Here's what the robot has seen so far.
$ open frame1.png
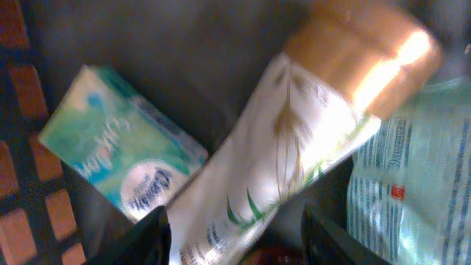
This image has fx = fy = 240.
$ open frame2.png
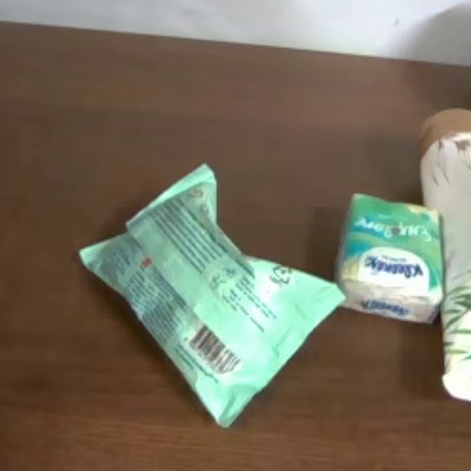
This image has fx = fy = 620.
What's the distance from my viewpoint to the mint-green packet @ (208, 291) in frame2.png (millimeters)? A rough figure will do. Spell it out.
Two hundred seventy-nine millimetres
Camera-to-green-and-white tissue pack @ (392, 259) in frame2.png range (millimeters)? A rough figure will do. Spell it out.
Three hundred twenty-four millimetres
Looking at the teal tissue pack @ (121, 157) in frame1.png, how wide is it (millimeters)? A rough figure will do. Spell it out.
Fifty millimetres
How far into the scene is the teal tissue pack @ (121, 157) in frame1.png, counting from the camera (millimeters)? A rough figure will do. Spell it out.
One hundred fifteen millimetres
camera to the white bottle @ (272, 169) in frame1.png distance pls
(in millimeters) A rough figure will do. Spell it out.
Eighty-two millimetres
